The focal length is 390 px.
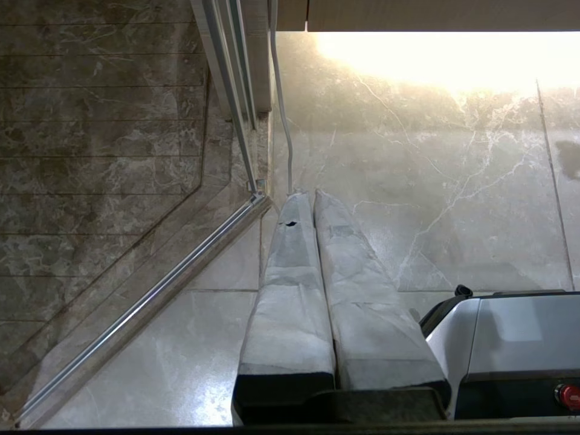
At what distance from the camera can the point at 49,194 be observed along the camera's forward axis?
0.750m

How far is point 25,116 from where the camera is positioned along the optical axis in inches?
31.57

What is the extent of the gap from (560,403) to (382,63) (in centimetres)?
69.7

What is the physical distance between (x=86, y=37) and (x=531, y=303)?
3.253ft

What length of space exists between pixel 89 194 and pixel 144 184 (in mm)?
109

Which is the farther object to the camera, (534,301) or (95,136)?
(95,136)

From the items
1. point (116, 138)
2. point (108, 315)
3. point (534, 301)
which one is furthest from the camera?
point (116, 138)

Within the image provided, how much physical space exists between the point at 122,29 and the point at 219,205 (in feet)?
1.590

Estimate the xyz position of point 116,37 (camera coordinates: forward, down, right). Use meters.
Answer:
(0.860, -0.403, -0.390)

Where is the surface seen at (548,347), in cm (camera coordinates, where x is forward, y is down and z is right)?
(47.8, 15.9, 31.5)

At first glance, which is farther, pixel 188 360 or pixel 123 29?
pixel 123 29

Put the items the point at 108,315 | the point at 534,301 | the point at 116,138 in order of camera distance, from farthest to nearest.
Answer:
1. the point at 116,138
2. the point at 108,315
3. the point at 534,301

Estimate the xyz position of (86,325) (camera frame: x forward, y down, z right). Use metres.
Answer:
(0.675, 0.195, -0.365)

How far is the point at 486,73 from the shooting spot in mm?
859

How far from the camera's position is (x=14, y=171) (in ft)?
2.505

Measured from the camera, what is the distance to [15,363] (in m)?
0.670

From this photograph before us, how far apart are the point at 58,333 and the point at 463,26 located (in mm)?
863

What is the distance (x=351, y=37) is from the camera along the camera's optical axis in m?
0.882

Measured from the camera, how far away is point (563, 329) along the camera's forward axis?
48.4 cm

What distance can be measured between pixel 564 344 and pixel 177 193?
2.164ft

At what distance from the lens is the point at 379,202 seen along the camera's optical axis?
2.558 ft

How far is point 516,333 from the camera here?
48.2 centimetres
